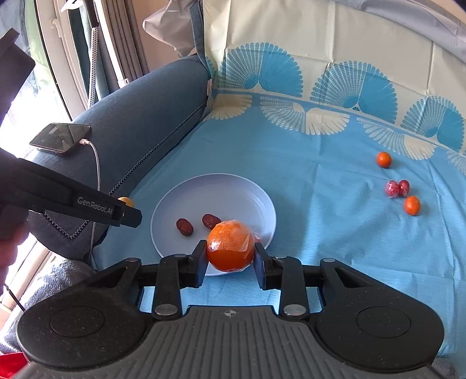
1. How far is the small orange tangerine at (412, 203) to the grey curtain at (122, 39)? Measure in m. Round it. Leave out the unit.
1.17
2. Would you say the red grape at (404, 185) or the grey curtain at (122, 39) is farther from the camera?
grey curtain
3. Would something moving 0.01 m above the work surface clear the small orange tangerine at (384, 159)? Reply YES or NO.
NO
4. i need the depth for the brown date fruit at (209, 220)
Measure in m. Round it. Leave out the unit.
0.34
